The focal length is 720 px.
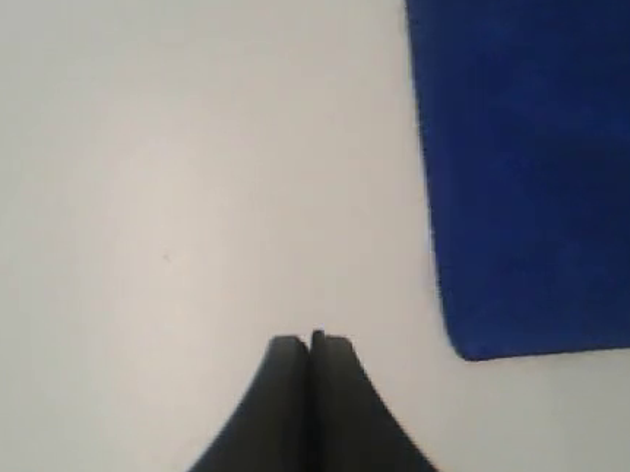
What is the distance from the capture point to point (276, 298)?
12.57 inches

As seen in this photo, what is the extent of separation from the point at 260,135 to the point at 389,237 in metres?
0.074

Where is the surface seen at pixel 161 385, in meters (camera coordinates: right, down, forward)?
(-0.068, 0.066, 0.322)

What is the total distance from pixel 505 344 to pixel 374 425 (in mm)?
230

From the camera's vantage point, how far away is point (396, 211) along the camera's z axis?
1.036ft

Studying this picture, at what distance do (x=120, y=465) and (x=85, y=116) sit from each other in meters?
0.159

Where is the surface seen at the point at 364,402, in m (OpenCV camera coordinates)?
(0.006, 0.021, 0.094)

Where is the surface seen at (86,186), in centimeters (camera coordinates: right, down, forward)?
(-10.6, -2.3, 33.1)

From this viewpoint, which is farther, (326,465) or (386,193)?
(386,193)

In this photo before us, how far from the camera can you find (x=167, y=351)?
32.3cm

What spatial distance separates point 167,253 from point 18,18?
13.7 centimetres

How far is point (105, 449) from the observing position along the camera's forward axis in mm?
322

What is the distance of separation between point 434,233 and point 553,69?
87 millimetres

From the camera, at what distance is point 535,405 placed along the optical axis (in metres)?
0.305

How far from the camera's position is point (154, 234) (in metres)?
0.327

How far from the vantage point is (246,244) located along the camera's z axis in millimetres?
322

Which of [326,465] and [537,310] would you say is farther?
[537,310]

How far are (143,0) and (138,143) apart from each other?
0.069 metres

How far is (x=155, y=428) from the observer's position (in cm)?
32.1

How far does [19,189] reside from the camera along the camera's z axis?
1.098 feet

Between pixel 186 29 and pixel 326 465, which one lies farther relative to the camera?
pixel 186 29
